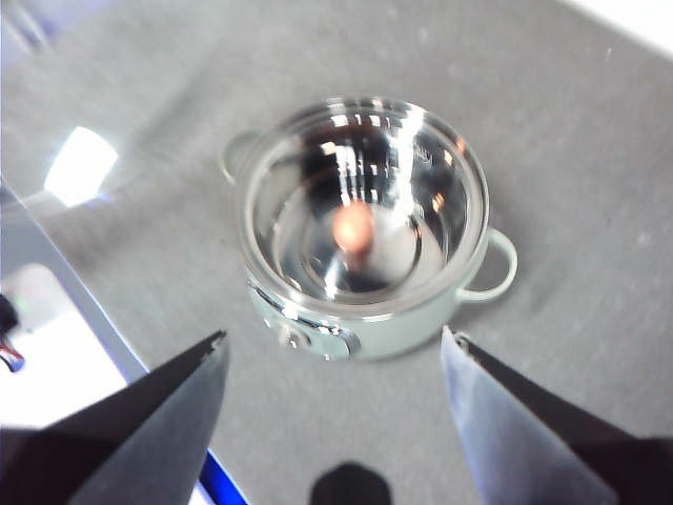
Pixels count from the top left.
Width-wise, the pot at x=369, y=306 comes in at 23.0 centimeters.
The small reddish-brown egg at x=353, y=229 is at a depth of 47.5 centimeters.
The distance between the camera and the pot at x=369, y=306 comes out to 39.2 centimeters.
